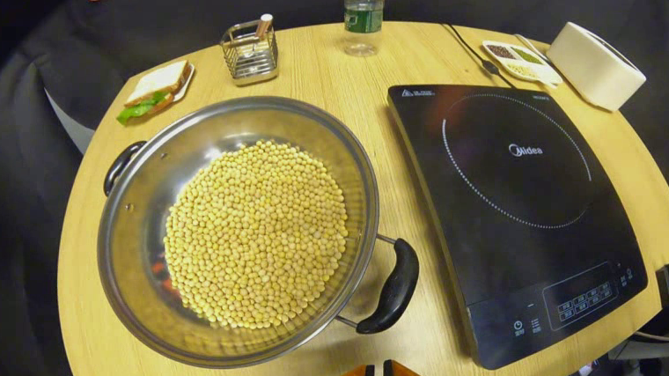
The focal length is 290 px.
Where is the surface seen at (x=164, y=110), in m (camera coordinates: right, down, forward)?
(-0.267, -0.149, 0.370)

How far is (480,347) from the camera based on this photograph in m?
0.149

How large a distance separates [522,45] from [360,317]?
0.701 m

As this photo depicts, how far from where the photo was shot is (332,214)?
23.9 centimetres

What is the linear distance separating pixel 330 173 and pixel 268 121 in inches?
3.27

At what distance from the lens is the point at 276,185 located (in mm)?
255

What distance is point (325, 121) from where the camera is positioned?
230mm

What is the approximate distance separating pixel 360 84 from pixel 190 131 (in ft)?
0.734

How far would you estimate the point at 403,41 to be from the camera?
42.6cm

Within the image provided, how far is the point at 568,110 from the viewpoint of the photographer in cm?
34.1

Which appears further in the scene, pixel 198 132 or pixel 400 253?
pixel 198 132

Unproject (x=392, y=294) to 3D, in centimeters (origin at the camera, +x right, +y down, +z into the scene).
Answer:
(3.6, 7.6, 16.2)

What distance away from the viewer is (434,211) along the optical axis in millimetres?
209

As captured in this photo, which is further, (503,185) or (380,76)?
(380,76)

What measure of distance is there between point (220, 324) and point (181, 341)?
1.57 inches

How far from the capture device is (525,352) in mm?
140

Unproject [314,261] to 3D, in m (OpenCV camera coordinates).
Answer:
(-0.017, 0.067, 0.221)

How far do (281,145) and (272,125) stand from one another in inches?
0.98

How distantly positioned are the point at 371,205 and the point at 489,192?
107 mm

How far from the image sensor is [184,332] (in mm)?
171
